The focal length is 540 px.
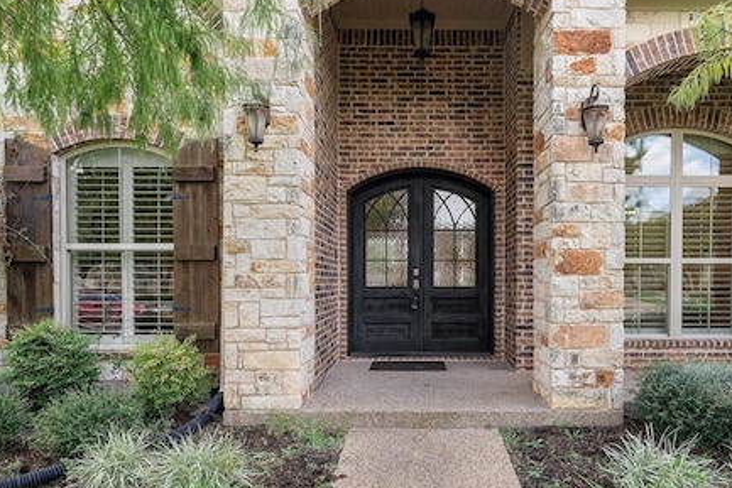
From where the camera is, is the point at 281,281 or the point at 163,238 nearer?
the point at 281,281

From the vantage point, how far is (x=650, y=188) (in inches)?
238

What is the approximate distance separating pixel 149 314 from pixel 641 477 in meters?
4.99

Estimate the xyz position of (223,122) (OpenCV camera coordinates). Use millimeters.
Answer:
(-1073, -925, 4371)

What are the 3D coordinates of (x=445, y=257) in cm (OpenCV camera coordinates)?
(97, 17, 640)

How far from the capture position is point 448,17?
612 cm

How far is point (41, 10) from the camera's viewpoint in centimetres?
240

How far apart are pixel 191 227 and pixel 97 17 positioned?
10.3 ft

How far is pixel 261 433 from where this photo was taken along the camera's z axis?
4079 millimetres

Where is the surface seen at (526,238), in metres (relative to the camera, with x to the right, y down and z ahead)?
(1.68, -0.05, 5.46)

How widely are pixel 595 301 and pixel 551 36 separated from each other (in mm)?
2104

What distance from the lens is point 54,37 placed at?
2.61 metres

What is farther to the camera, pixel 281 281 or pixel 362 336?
pixel 362 336

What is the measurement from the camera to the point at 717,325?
5.91 meters

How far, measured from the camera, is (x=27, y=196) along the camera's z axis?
19.1 ft

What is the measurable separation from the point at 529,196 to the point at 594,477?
3.05 metres

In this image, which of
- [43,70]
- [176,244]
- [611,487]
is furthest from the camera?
[176,244]

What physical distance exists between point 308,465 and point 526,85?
4.29 meters

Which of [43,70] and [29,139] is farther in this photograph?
[29,139]

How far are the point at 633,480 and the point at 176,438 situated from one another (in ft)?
9.96

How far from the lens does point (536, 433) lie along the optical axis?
3.85 meters

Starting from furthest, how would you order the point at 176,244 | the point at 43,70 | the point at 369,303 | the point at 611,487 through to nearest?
the point at 369,303 → the point at 176,244 → the point at 611,487 → the point at 43,70

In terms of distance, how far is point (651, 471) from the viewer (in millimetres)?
2798
